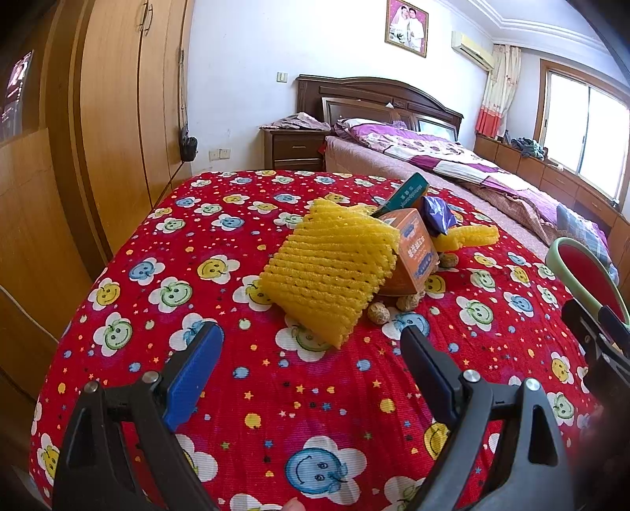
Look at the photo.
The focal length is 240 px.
- How far does the point at x=508, y=278 lie from the point of view of this shot? Reply in plain English.
- The range from the camera to the point at x=508, y=278 is 208 mm.
- Roughly how far is the point at x=508, y=278 from the point at x=391, y=307 in the actual scene? Reply in plain English.
- The direct distance between the point at x=508, y=278 and the point at x=391, y=307 works out to 168 mm.
- Now find how far the point at x=377, y=79 is from the point at x=406, y=261. Reply in plain English.
- Straight-line distance, the point at x=406, y=261 to the point at x=377, y=79: 2383 mm.
- What is the distance between the camera and the point at x=377, y=79? Reply in plain English.
- From the viewpoint of this photo, the point at x=377, y=79 is 1742 mm away.
- Between the point at x=378, y=295 and the point at x=147, y=361, how far is it? Reply in plain English.
- The point at x=147, y=361 and the point at x=378, y=295 are 173 mm apart.
- Who is nearer to the camera, the point at x=281, y=392 or the point at x=391, y=307? Reply in plain English.
- Of the two, the point at x=281, y=392 and the point at x=391, y=307, the one nearest the camera is the point at x=281, y=392.
- The point at x=406, y=261 and the point at x=378, y=295: which is further from the camera? Reply in plain English.
- Between the point at x=406, y=261 and the point at x=378, y=295, the one lying at greater depth is the point at x=378, y=295.
